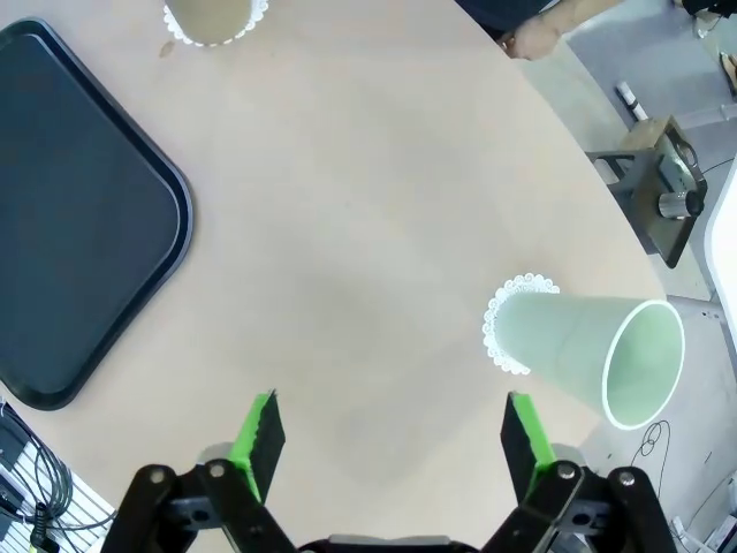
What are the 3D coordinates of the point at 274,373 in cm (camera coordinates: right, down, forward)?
(-7.9, 7.0, 33.4)

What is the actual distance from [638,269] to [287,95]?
41.2 centimetres

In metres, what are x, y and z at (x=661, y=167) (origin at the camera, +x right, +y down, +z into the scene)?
(0.867, -0.362, 0.971)

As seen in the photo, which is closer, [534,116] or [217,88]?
[217,88]

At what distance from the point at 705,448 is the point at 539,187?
2.604 m

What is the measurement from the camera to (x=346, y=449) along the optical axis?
35.4 cm

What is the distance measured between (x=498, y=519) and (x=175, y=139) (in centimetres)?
49.8

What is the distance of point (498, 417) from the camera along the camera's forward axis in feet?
1.253

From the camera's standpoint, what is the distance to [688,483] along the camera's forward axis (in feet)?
5.872

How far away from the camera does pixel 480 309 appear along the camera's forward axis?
0.365 meters

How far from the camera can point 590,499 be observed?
0.083m

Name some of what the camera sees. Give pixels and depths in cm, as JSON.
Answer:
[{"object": "mint cup", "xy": [587, 358], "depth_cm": 23.3}]

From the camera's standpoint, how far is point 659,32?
53.96 inches

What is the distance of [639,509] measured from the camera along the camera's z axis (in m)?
0.071

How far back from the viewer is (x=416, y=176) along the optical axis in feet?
1.119

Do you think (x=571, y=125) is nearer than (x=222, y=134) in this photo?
No

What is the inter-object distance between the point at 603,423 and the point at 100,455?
1823mm

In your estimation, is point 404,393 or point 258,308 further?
point 404,393
